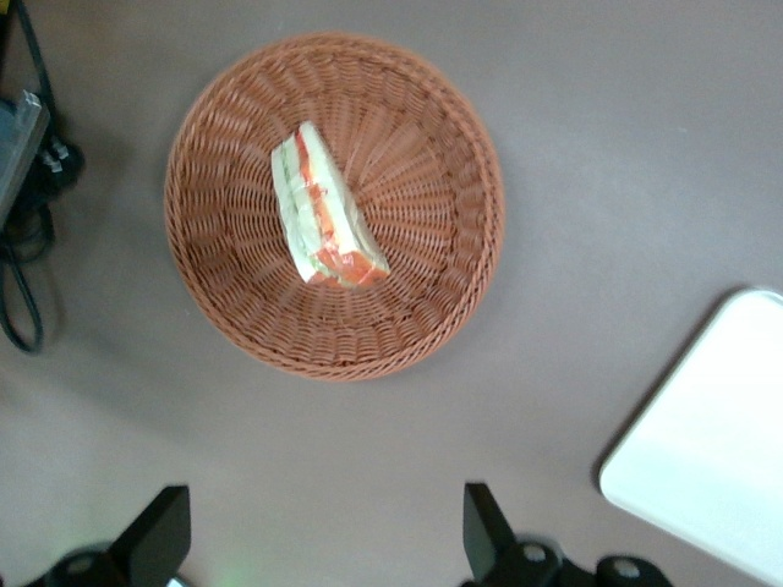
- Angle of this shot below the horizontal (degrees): 76
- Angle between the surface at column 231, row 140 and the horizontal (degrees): 47
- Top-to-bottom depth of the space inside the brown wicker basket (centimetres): 4.7
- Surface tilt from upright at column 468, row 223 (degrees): 32
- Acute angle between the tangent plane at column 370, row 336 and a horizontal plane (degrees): 45
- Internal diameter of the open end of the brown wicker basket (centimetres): 27.4
